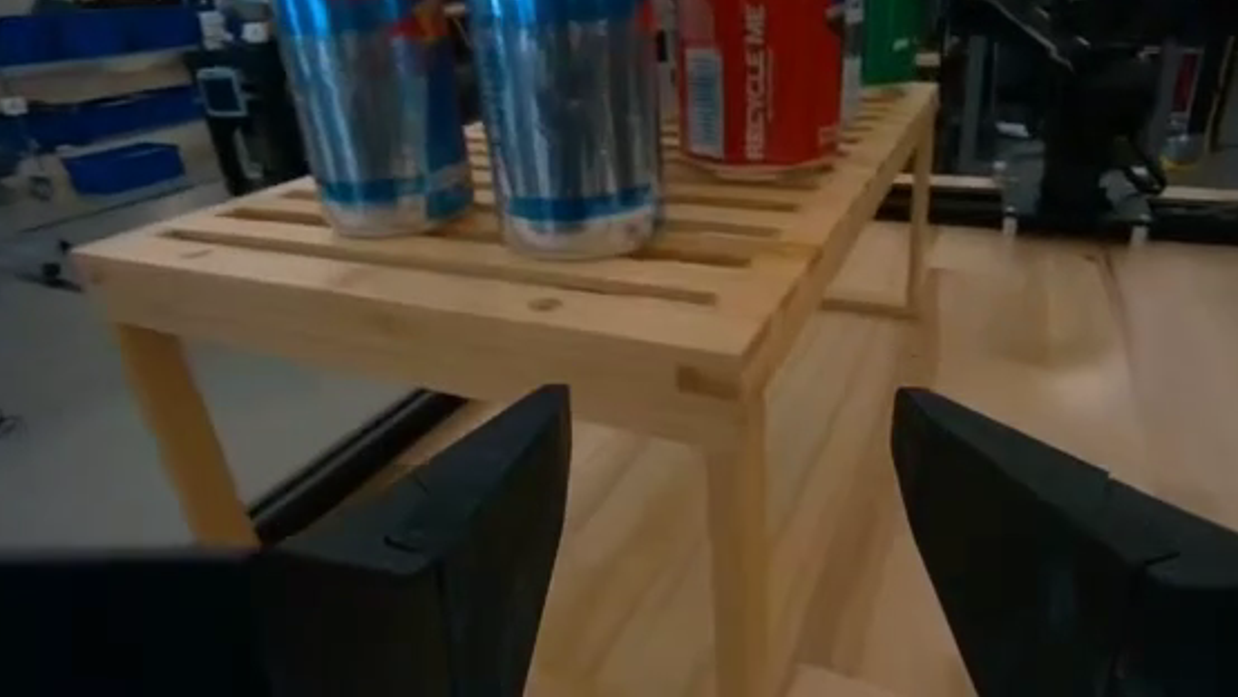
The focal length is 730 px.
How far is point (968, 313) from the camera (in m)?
0.540
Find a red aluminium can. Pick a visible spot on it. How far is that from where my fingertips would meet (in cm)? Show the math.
Where the fingertips would meet: pixel (751, 429), depth ≈ 11.0 cm
Red aluminium can: pixel (760, 5), depth ≈ 24.7 cm
Forward = object depth - fingertip depth = 24.7 - 11.0 = 13.7 cm
Right of the fingertips ≈ 1.6 cm
Down from the fingertips ≈ -12.1 cm
Total distance = √(forward² + right² + down²) = √(13.7² + 1.6² + (-12.1)²) = 18.3 cm
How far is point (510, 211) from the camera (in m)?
0.213
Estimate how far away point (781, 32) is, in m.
0.251
